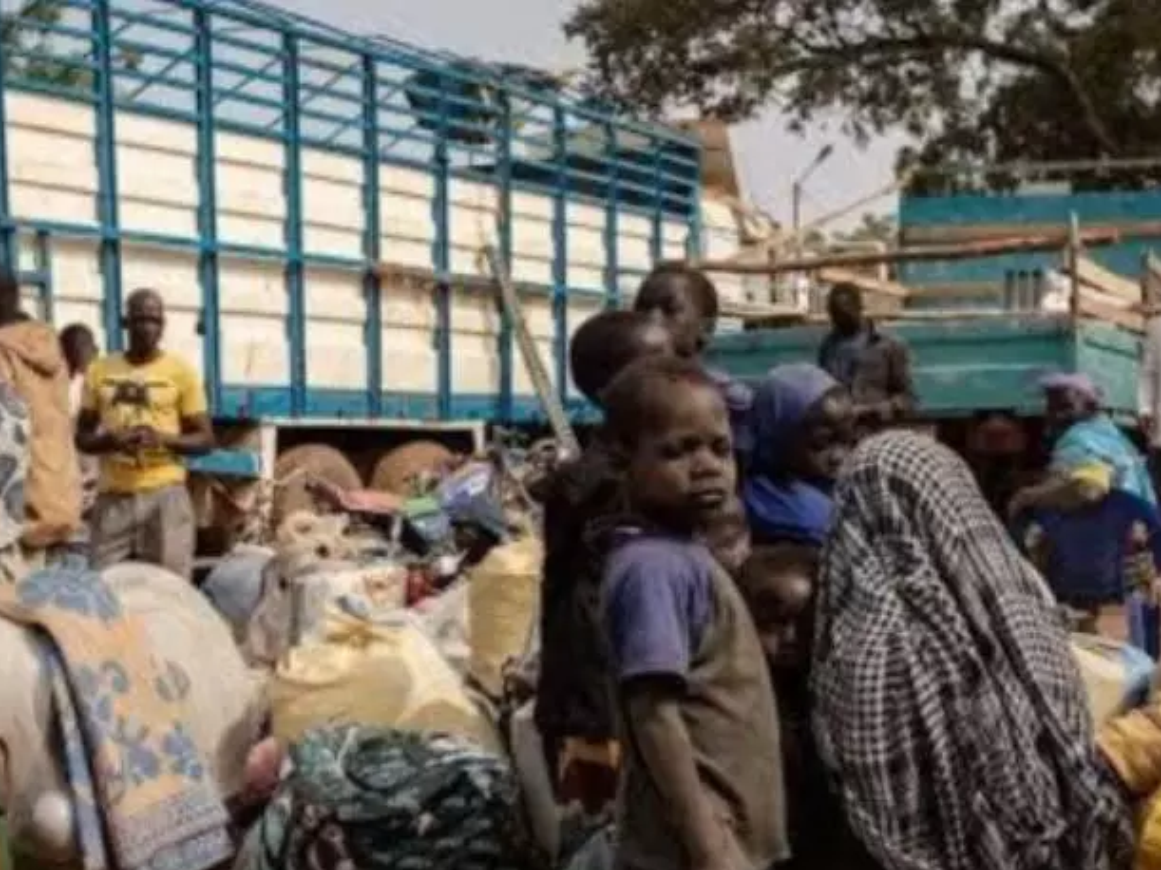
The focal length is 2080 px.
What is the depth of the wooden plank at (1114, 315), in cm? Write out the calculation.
Opposite edges: (1070, 306), (1147, 316)
True size ≈ 44.0 cm
Size in the image = √((1147 - 1070)² + (316 - 306)²) = 78 px
Depth = focal length × true size / size in the image = 2080 × 44.0 / 78 = 1173.3 cm
